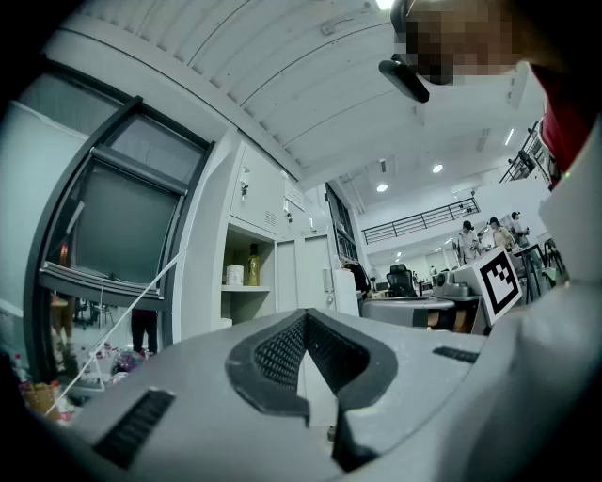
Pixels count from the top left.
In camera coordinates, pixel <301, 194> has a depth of 104.6 centimeters.
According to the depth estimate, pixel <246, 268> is 75.4 centimeters from the camera.
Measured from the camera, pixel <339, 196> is 594.3 centimeters away.
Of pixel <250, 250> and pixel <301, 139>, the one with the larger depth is pixel <301, 139>.
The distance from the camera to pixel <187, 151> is 110.2 centimeters.
